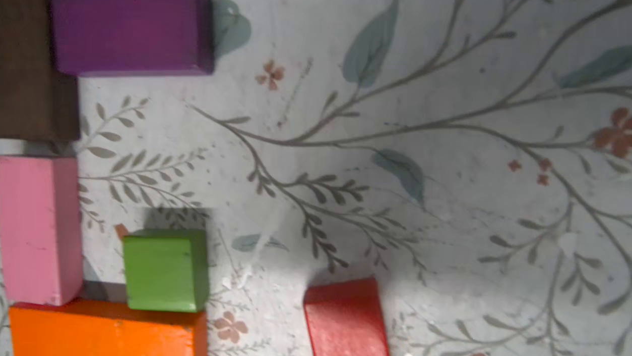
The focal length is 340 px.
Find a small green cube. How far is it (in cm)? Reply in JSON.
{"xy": [164, 255], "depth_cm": 13.6}
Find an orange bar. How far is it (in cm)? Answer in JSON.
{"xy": [93, 340], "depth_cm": 14.9}
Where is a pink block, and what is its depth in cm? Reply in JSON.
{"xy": [36, 184], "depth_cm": 14.1}
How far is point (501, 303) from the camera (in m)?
0.13
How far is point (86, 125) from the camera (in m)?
0.15
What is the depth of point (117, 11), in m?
0.12
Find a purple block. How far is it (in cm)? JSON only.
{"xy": [137, 28], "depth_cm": 12.5}
